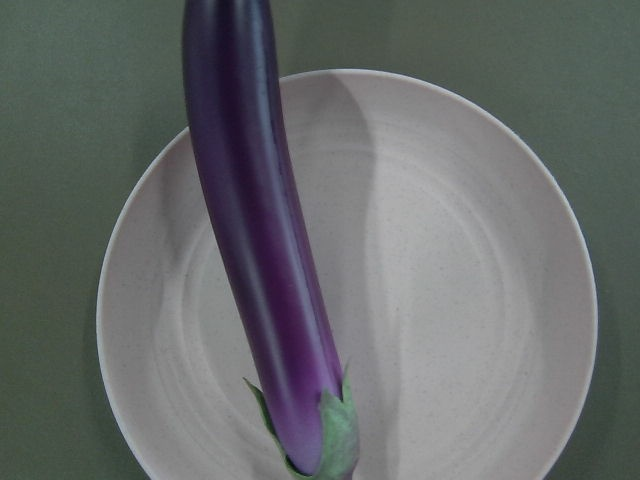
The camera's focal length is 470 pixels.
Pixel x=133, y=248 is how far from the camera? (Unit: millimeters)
225
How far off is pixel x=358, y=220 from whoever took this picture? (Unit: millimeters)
239
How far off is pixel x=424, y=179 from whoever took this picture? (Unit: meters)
0.238
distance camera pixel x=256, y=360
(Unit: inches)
7.6
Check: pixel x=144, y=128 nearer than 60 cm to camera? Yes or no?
Yes
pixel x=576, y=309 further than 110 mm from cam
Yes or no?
Yes
